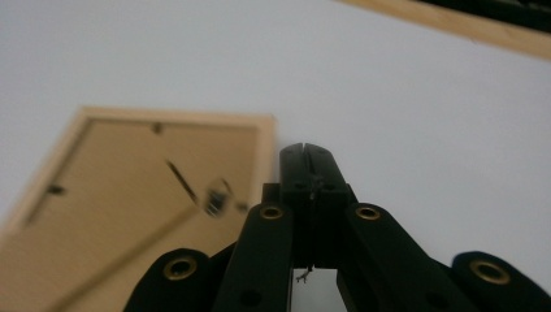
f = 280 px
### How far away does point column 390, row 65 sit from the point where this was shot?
approx. 24.9 cm

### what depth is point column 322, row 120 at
approx. 20.8 cm

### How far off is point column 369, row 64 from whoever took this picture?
approx. 24.9 cm

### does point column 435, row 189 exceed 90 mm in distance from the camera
yes

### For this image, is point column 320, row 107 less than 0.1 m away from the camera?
no

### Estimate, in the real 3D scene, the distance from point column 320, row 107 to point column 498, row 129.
approx. 13.1 cm

